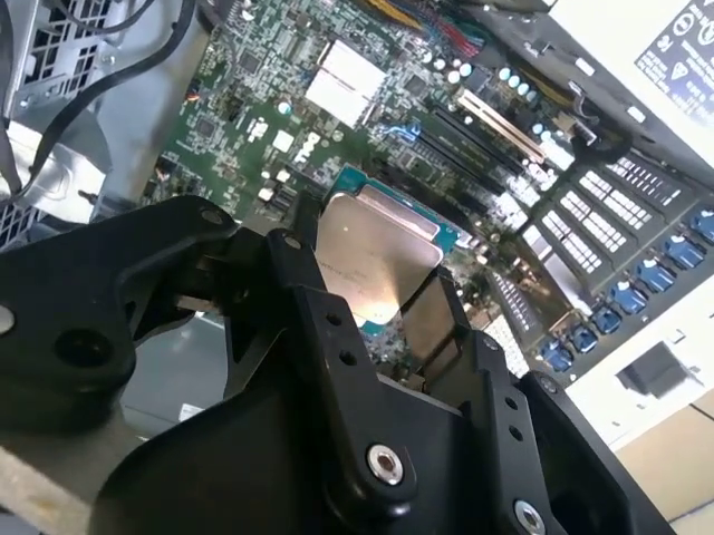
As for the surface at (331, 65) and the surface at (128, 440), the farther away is the surface at (331, 65).
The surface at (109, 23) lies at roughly 30.2 centimetres from the camera.
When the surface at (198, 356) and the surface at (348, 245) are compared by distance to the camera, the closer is the surface at (348, 245).
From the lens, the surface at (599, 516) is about 8.5 centimetres away.
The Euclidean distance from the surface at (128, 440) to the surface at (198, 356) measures 34.8 centimetres.
